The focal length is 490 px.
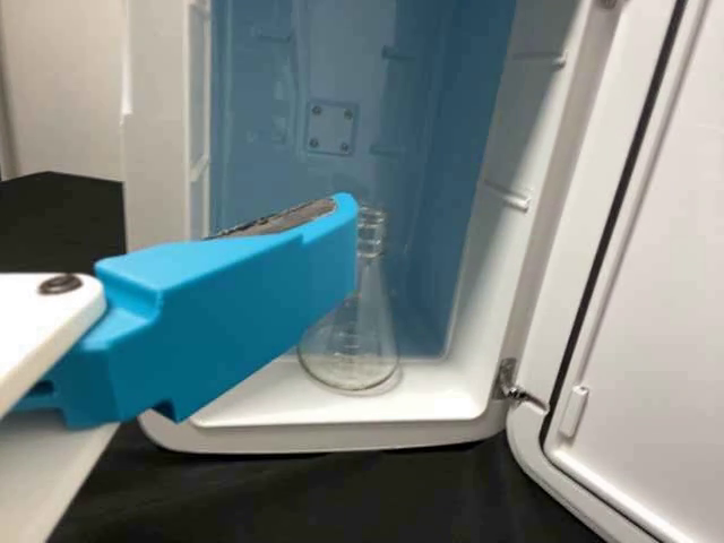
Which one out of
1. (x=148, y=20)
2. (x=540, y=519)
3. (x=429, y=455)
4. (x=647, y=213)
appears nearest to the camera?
(x=148, y=20)

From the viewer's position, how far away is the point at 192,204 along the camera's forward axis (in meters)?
0.284

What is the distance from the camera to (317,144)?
470mm

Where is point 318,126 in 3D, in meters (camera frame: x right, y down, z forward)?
(-0.037, -0.138, 0.465)

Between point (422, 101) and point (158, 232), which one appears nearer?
point (158, 232)

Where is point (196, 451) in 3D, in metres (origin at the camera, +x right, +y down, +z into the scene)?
(-0.108, 0.121, 0.333)

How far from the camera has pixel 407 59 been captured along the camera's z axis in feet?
1.504

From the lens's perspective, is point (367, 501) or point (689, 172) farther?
point (367, 501)

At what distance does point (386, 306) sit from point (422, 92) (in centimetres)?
22.3

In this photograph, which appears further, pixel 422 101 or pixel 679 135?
pixel 422 101

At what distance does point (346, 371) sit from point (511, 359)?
0.395 ft

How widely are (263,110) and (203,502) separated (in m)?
0.322

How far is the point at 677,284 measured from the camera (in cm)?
26.1

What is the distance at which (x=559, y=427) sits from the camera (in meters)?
0.321

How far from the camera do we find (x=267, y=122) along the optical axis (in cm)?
45.3

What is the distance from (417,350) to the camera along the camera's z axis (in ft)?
1.451

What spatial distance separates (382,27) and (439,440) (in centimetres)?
35.6

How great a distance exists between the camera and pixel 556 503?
0.325 metres

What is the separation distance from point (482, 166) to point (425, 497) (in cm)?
23.9

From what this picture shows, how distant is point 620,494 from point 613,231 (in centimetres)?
15.5

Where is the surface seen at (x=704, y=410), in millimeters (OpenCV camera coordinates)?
(177, 71, 254)

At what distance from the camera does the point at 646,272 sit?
273 mm

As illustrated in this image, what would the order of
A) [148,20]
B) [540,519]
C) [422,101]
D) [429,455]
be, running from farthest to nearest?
[422,101] → [429,455] → [540,519] → [148,20]
